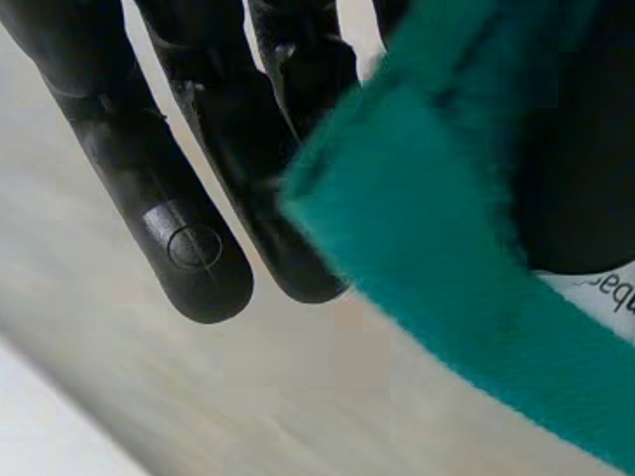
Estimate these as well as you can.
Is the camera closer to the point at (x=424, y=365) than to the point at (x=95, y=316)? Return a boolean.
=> True
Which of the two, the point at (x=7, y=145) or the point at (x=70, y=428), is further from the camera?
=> The point at (x=7, y=145)
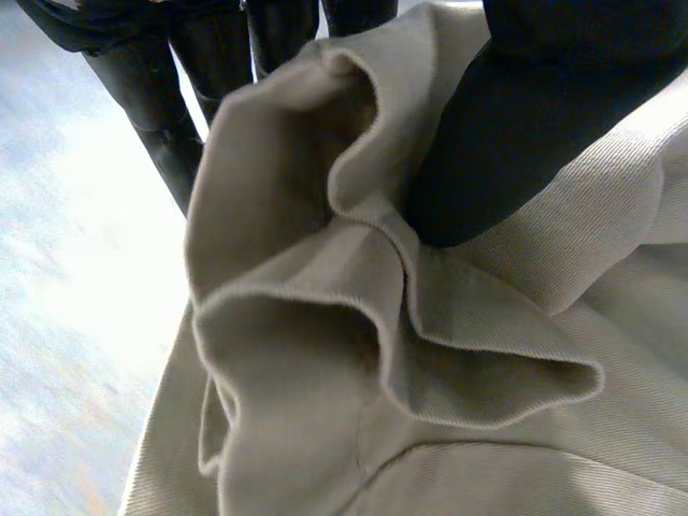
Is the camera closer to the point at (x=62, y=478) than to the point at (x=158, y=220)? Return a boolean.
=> True
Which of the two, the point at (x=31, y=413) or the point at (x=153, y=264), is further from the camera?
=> The point at (x=153, y=264)
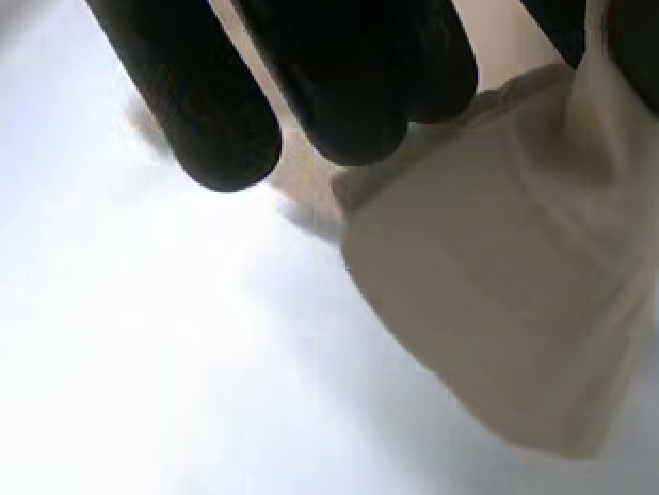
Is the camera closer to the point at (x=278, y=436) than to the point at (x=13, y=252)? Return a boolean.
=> True
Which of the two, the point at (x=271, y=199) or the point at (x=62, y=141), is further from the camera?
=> The point at (x=62, y=141)
